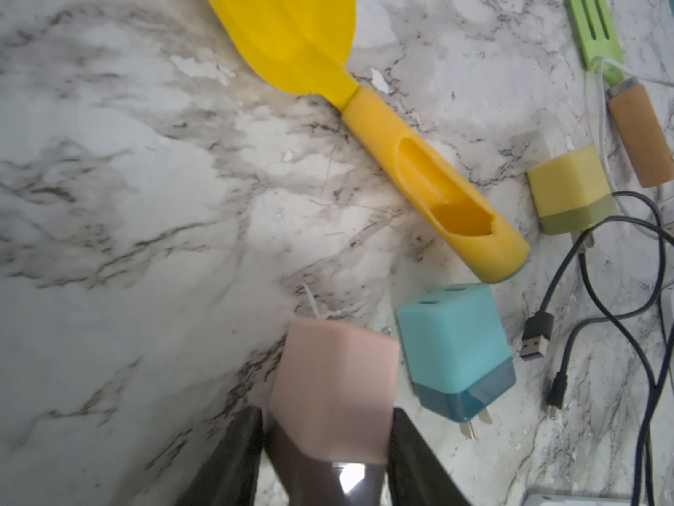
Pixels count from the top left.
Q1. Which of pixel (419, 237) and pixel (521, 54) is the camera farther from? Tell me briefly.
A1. Pixel (521, 54), I'd say.

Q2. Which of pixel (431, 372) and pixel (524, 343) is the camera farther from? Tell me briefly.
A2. Pixel (524, 343), I'd say.

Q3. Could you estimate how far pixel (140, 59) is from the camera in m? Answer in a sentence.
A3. It's roughly 0.097m from the lens.

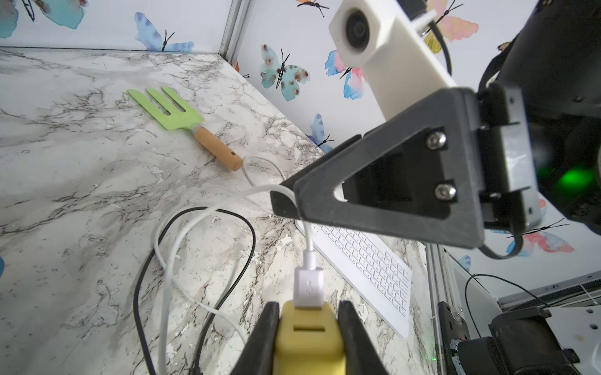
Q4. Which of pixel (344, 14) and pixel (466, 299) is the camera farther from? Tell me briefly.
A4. Pixel (466, 299), I'd say.

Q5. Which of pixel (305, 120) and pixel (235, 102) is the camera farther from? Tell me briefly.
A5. Pixel (305, 120), I'd say.

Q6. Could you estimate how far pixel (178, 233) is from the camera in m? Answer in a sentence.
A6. It's roughly 0.239m from the lens.

